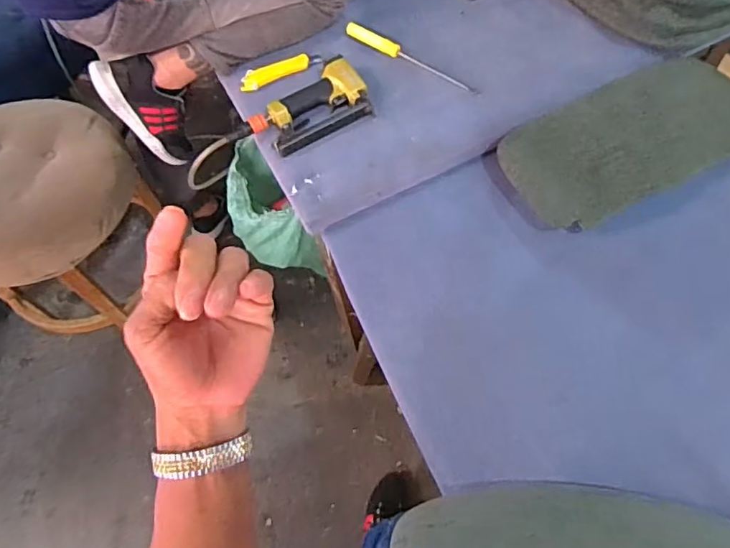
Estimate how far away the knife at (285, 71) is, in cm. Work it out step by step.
Opposite edges: (239, 88), (319, 55)
Actual size across the line of sight ≈ 16.0 cm
Size in pixels = sqrt((319 - 239)^2 + (88 - 55)^2) = 87 px
Focal length ≈ 540 px
Distance from the camera = focal length * actual size / size in pixels = 540 * 16.0 / 87 = 99.3 cm
